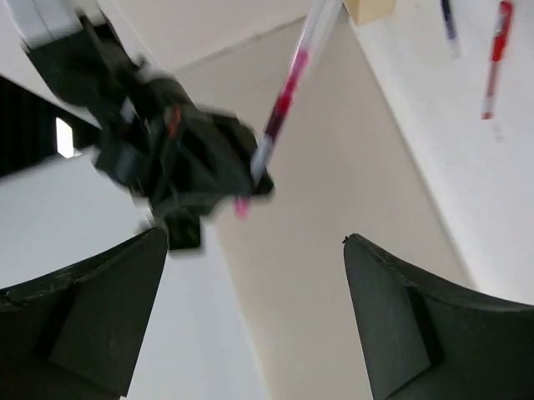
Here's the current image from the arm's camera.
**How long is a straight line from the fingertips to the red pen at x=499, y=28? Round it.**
41 centimeters from the fingertips.

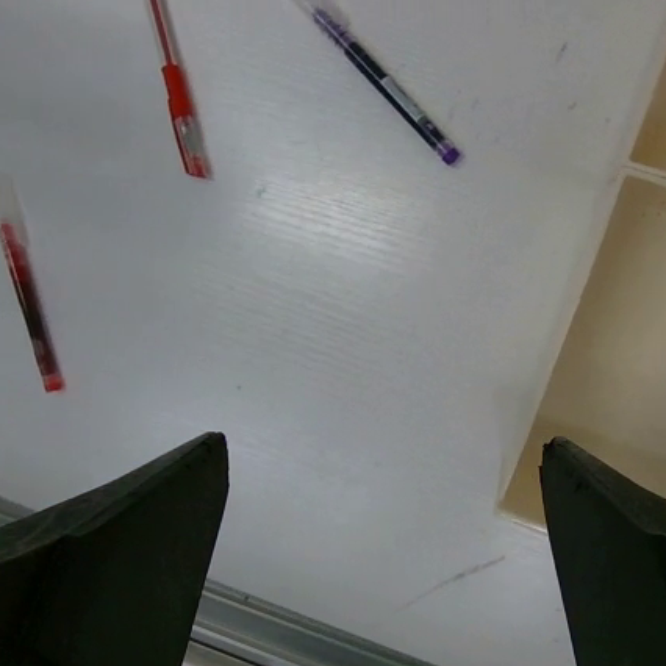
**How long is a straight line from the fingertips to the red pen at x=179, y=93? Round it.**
31 centimeters from the fingertips.

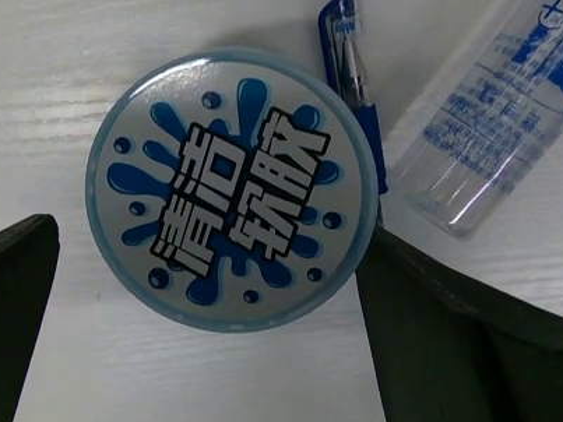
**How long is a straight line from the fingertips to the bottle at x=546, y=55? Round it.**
11 centimeters from the fingertips.

